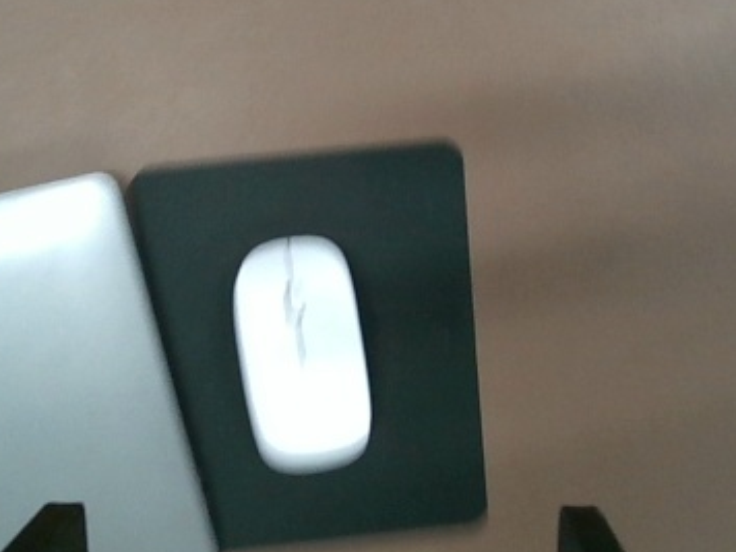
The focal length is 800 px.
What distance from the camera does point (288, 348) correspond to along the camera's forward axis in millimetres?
401

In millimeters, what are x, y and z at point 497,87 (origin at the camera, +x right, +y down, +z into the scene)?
(63, -92, 389)

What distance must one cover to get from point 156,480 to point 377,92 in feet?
0.732

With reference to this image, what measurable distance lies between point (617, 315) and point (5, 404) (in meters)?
0.310

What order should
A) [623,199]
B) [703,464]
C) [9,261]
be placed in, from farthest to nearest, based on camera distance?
[703,464], [623,199], [9,261]

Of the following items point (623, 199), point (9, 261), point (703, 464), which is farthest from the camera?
point (703, 464)

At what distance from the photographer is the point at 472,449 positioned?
0.426 meters

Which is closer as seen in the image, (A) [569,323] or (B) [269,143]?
(B) [269,143]

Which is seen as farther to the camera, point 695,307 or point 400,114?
point 695,307

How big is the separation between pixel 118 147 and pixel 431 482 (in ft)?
0.767

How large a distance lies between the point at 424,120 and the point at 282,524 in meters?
0.222

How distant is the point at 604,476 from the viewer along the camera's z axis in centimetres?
43.4

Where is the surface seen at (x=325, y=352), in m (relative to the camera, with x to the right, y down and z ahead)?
(-0.021, 0.038, 0.401)

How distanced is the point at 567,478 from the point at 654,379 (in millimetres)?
70

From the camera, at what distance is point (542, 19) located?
38.4 centimetres

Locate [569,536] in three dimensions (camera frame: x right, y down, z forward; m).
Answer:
(0.036, 0.046, 0.143)

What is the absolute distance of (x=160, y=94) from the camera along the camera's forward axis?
1.244ft

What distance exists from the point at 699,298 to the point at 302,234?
209 millimetres

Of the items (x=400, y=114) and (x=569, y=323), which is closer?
(x=400, y=114)

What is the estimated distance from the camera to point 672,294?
0.417m

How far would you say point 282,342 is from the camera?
1.312 feet

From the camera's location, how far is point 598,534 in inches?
5.45

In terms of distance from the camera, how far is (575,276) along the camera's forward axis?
411 millimetres
